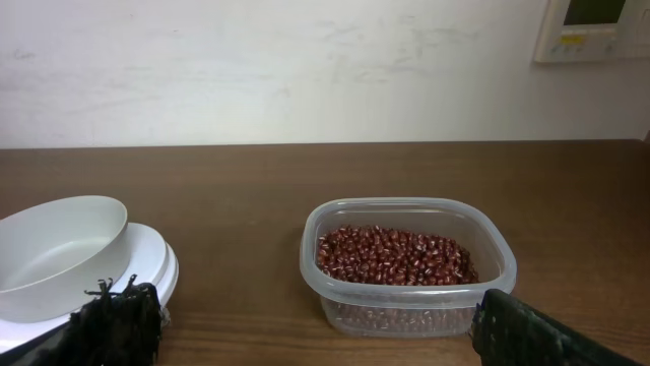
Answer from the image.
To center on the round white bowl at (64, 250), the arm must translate left.
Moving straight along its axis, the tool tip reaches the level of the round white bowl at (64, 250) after 7 in.
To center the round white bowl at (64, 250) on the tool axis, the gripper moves 10 in left and 5 in down.
